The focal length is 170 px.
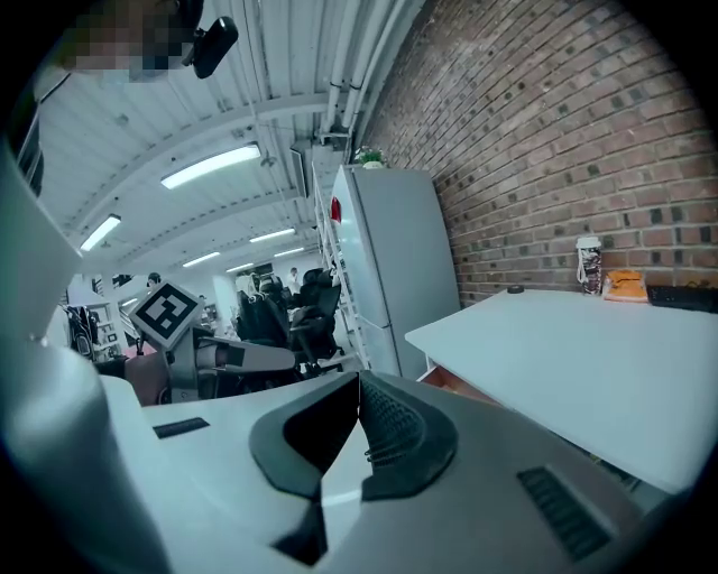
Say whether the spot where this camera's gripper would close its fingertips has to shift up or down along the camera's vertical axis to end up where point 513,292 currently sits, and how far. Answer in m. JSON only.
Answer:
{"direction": "up", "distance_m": 0.043}

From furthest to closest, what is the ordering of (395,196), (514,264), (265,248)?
(265,248) → (395,196) → (514,264)

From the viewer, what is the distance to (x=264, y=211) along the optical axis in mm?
3035

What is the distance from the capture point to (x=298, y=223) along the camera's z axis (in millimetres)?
3497

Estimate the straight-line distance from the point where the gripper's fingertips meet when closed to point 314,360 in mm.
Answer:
1288

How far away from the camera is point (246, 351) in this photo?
152 mm

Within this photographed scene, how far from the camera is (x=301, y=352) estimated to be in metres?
1.268

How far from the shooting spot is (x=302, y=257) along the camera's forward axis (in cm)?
378.5

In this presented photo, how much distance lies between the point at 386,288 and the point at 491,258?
557 mm

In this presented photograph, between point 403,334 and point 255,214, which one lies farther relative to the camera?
point 255,214

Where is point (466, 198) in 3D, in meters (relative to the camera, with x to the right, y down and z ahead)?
(0.570, -0.479, 0.745)

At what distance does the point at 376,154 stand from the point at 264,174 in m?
2.321

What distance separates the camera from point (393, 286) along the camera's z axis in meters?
0.807

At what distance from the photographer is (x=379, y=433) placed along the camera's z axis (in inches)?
3.15

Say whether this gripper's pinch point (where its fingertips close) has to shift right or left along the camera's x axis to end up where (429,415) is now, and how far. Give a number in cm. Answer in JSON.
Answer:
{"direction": "right", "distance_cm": 3.6}

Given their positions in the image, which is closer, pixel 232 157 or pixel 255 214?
pixel 232 157

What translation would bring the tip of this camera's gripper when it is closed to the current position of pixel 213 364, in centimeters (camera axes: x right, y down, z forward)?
(-13.9, 2.3, 2.6)

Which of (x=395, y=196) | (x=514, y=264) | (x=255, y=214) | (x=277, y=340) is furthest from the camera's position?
(x=255, y=214)

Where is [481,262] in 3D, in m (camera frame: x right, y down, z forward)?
(0.654, -0.141, 0.777)

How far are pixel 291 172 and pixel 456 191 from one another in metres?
2.602

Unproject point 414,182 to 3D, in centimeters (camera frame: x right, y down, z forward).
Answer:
(31.2, -59.5, 82.3)

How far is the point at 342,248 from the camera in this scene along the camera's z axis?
115.9 centimetres

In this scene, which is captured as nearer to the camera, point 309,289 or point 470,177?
point 470,177

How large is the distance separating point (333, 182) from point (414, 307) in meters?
1.238

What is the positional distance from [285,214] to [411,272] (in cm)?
353.4

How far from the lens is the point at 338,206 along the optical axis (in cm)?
92.7

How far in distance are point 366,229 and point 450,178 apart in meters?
0.590
